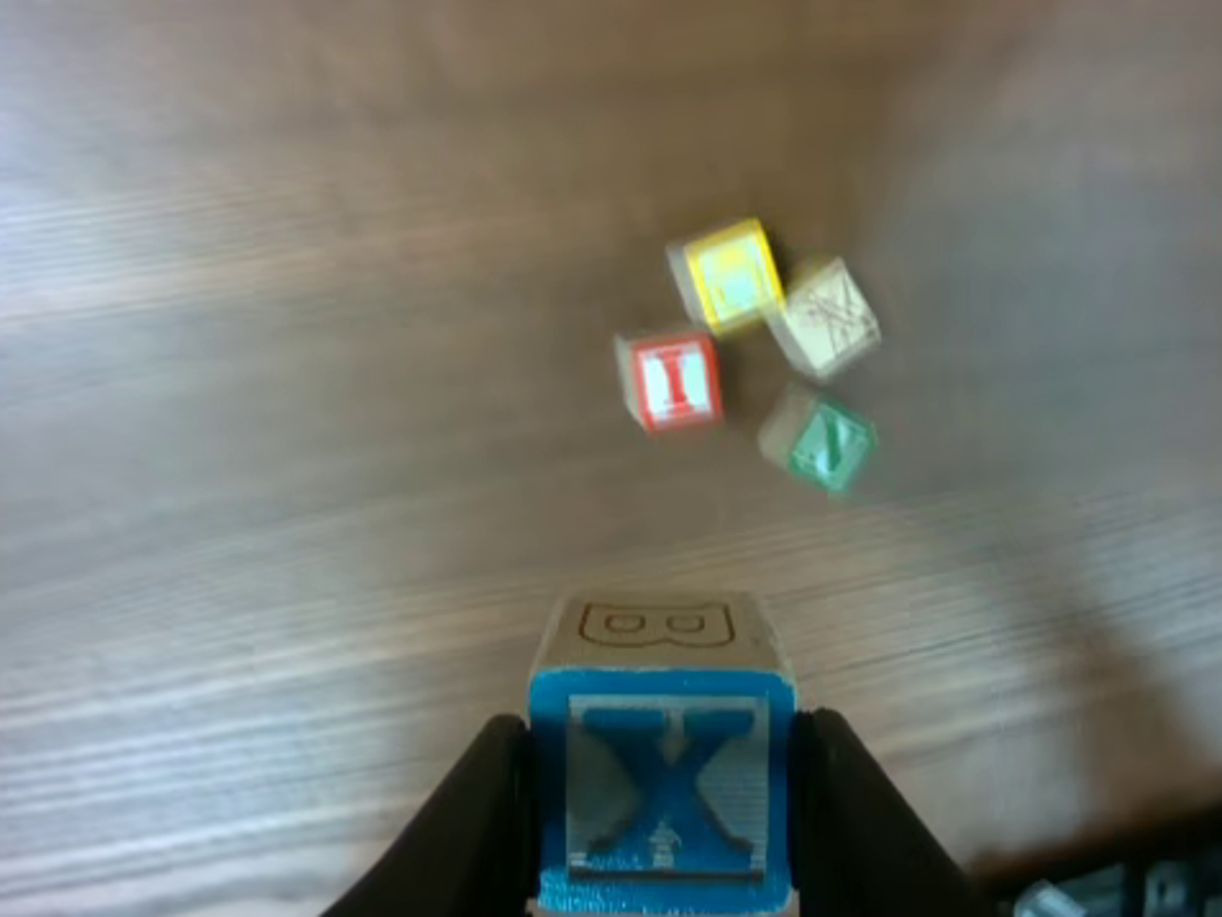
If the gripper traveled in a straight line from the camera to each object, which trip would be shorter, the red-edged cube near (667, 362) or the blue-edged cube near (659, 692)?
The blue-edged cube

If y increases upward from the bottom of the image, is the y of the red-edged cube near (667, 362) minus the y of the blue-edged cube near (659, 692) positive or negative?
Positive

